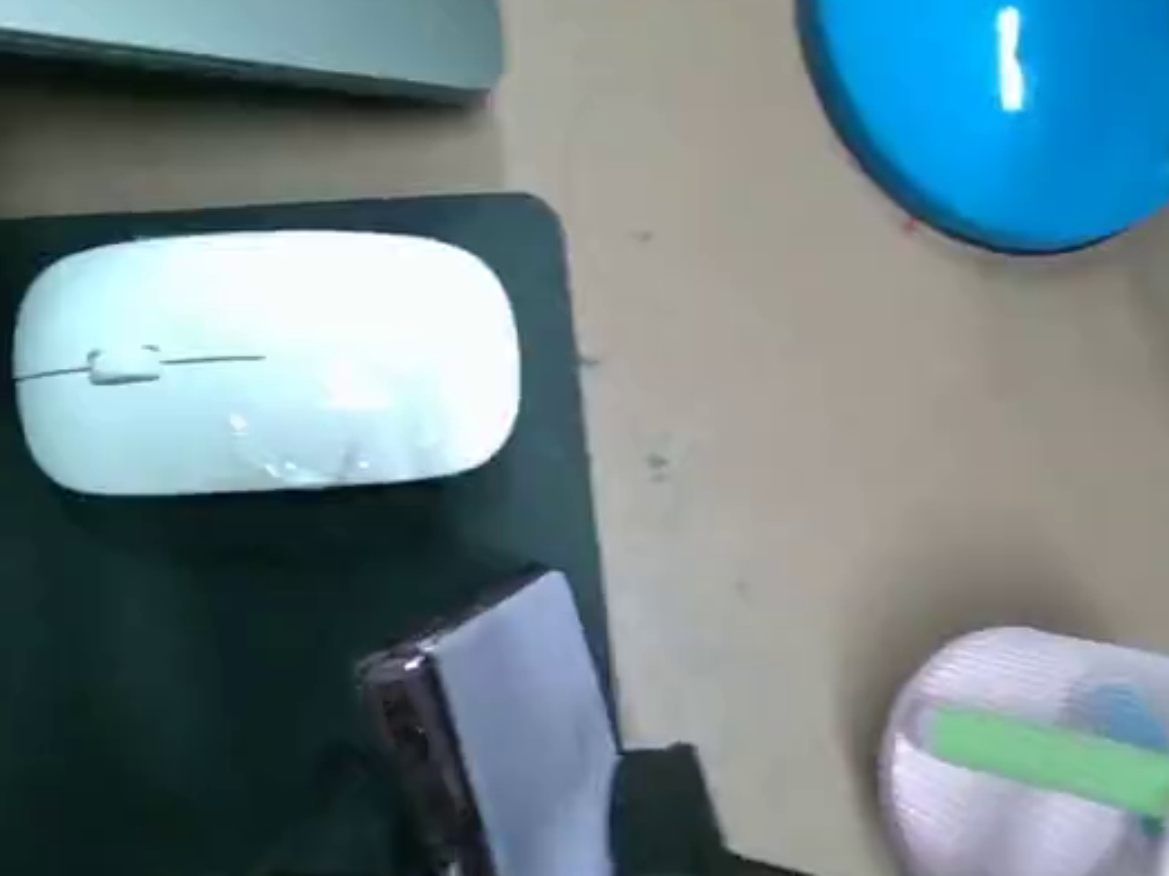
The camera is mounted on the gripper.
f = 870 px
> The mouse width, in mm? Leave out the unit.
56
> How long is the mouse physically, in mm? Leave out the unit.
111
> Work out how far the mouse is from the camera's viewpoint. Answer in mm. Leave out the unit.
188
